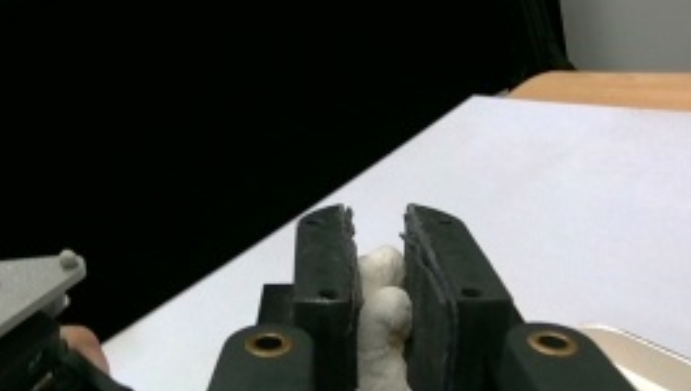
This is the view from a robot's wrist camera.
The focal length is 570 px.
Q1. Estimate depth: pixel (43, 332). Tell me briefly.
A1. Somewhere near 16.9 cm.

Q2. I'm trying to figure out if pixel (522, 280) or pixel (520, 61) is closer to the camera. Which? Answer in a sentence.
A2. It looks like pixel (522, 280) is nearer.

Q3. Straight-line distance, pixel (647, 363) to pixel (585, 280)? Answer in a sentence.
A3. It comes to 8.2 cm.

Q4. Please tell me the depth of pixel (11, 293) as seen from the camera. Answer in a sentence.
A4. The depth is 16.0 cm.

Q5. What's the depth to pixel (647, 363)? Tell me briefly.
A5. Roughly 25.3 cm from the viewpoint.

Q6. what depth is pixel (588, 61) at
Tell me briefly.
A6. 113.3 cm from the camera.

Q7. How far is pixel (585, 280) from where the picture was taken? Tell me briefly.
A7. Estimated at 33.0 cm.

